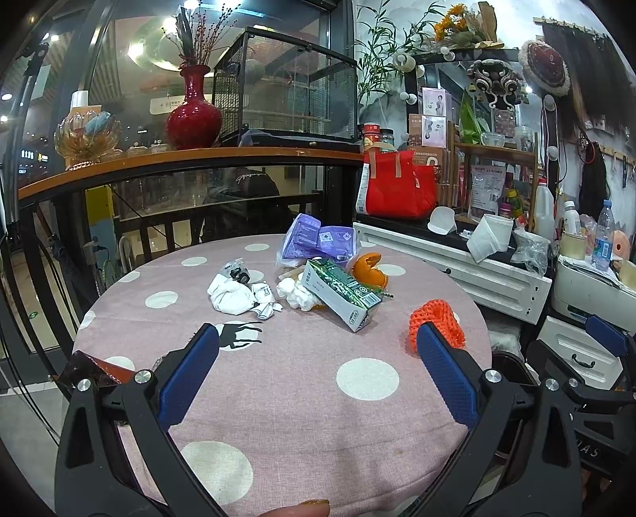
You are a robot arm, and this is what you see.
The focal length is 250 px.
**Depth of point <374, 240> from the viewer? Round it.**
It's about 92 cm away.

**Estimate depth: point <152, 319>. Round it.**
Maybe 32 cm.

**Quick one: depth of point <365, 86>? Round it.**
110 cm, roughly.

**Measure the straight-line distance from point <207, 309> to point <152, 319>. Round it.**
Just about 10 cm.

